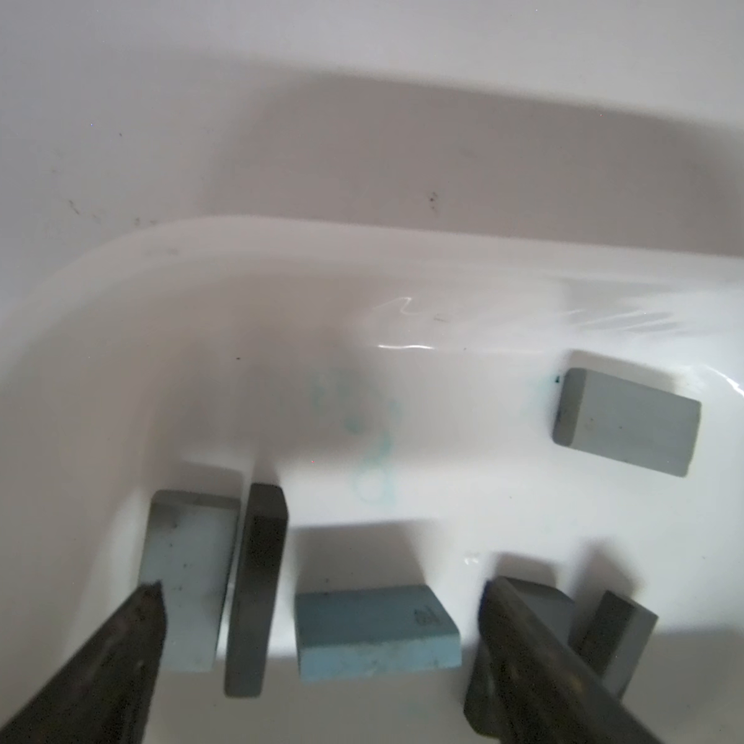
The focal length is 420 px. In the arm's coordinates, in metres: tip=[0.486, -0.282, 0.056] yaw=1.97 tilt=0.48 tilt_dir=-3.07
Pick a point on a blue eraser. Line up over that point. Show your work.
Blue eraser: at (374, 634)
Going straight down, the gripper lands at: (298, 536)
Offset right in the image ~ 0.019 m
Offset up in the image ~ -0.020 m
Image right, in the arm's axes = (cos(yaw), sin(yaw)) = (cos(1.97), sin(1.97)) = (-0.389, 0.921)
Image up, in the arm's axes = (-sin(yaw), cos(yaw)) = (-0.921, -0.389)
Move = offset right * image right + offset up * image up = 0.019 * (-0.389, 0.921) + (-0.020) * (-0.921, -0.389) = (0.011, 0.025) m
Target = tip + move = (0.486, -0.282) + (0.011, 0.025) = (0.497, -0.257) m
Distance to move = sqrt(0.011**2 + 0.025**2) = 0.027 m
Lined up to begin with (within 0.02 m)? 0.027 >= 0.02, so no
